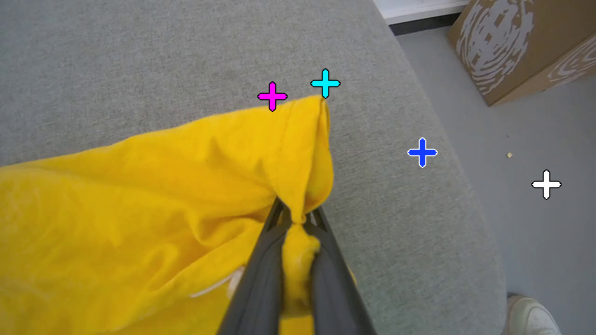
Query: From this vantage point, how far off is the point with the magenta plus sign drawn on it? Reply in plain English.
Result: That's 0.159 m.
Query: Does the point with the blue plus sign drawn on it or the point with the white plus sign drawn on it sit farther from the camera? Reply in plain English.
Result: Probably the point with the white plus sign drawn on it.
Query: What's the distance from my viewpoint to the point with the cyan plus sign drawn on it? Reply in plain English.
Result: Its depth is about 0.167 m.
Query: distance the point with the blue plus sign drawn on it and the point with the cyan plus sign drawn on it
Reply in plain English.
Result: About 0.085 m.
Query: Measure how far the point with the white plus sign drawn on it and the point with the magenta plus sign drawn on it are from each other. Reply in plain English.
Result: Looks like 0.700 m.
